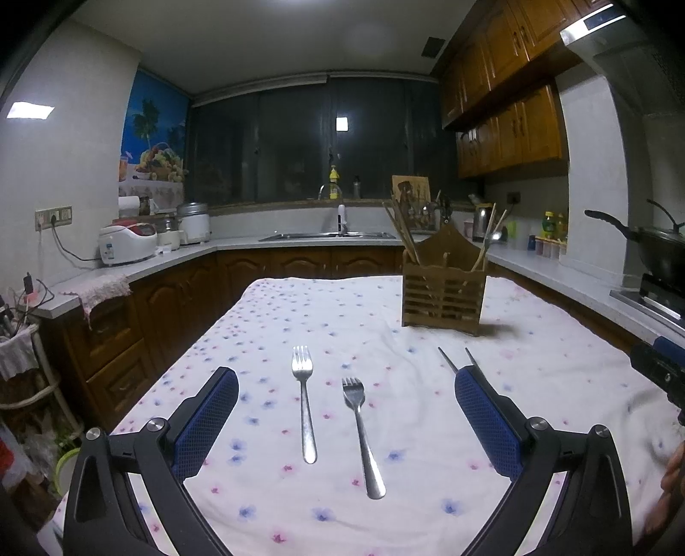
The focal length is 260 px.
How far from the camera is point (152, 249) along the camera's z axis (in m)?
1.13

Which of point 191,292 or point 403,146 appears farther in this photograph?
point 403,146

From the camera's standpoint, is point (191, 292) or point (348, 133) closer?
point (191, 292)

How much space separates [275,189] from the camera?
6.646ft

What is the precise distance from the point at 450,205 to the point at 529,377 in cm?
200.2

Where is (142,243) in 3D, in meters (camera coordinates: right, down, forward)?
(-1.016, -0.233, 1.045)

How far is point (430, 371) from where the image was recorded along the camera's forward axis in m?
0.34

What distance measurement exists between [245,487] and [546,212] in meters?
1.76

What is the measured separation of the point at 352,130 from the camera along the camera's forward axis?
1.90m

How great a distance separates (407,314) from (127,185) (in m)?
1.97

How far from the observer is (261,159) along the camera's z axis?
1971 millimetres

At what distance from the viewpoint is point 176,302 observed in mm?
1144

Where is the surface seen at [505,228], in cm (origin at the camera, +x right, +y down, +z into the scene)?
(105.4, -40.5, 149.2)

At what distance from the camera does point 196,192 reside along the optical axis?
2044mm

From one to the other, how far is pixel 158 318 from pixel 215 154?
168.6 cm

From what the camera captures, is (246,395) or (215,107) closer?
(246,395)

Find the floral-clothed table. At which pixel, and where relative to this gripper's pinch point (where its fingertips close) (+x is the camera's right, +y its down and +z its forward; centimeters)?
(535,363), offset (27.6, 7.1, 17.4)

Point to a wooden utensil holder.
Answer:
(443, 295)

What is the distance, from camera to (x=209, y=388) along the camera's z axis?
0.276ft
